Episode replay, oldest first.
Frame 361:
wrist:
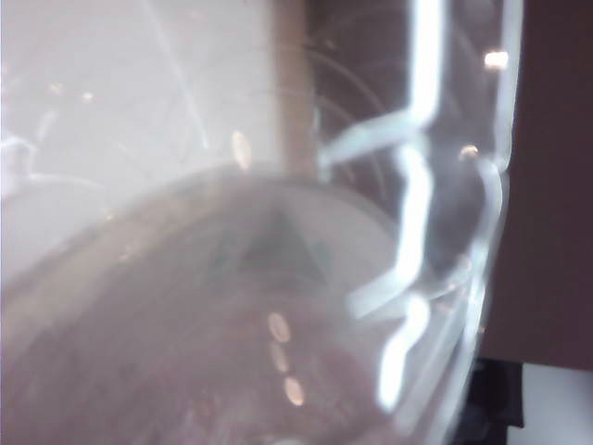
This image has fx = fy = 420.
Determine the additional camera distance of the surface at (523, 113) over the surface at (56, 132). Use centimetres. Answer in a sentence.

My estimate is 13.4 cm.

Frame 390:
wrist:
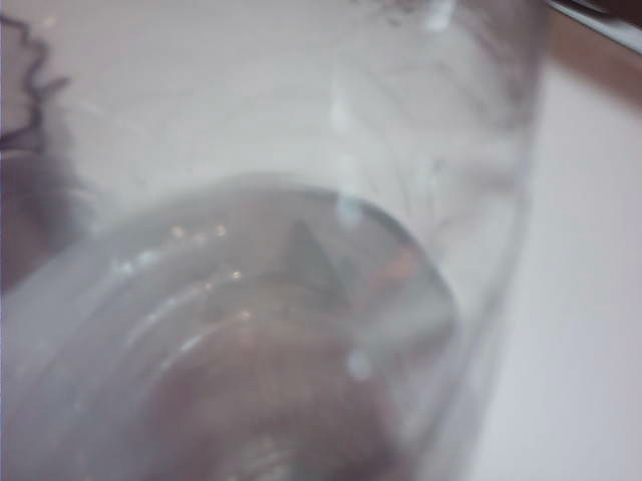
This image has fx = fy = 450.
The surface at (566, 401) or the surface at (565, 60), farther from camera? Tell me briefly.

The surface at (565, 60).

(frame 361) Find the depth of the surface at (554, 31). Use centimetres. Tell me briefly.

37.7 cm or so.

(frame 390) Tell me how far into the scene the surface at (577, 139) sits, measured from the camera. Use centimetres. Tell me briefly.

Depth: 32.0 cm.

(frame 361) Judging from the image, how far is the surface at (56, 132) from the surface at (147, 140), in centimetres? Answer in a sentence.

I'd say 7.7 cm.

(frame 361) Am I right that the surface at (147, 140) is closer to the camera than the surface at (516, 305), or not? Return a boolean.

True

